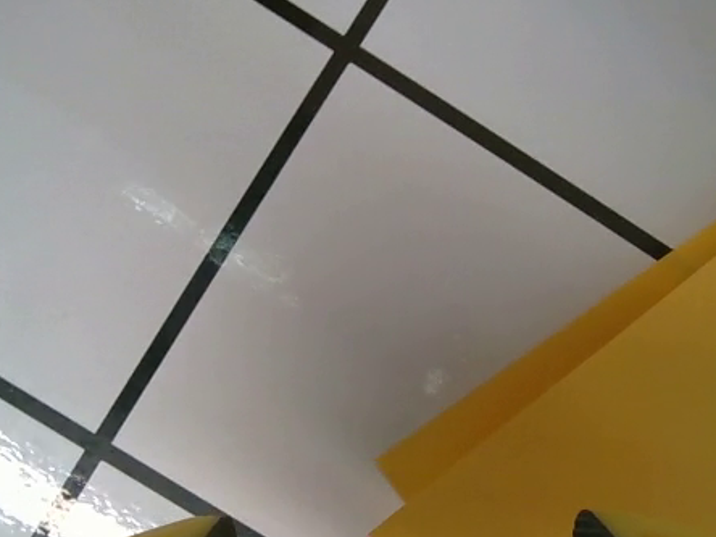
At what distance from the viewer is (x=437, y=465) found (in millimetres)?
135

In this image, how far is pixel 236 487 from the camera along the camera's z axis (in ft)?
0.444

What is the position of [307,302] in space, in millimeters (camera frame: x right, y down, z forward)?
(-11, 7, 137)

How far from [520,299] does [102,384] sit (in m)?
0.091

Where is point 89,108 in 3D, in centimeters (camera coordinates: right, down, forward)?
(-5.6, -3.3, 13.9)

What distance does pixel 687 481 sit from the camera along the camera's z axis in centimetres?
12.5

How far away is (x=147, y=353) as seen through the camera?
0.448ft

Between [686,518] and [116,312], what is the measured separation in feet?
0.416

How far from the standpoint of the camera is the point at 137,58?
0.139 metres

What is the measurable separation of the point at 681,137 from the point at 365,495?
0.105 m

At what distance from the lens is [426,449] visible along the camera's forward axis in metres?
0.135

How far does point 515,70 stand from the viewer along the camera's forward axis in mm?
139

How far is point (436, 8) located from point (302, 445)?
98 mm

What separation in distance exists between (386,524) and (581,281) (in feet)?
0.219

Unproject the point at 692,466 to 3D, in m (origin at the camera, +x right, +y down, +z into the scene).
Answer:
(0.069, 0.041, 0.125)

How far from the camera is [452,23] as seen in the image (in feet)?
0.457

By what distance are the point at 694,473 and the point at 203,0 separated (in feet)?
0.468

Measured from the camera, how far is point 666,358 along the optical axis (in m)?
0.127
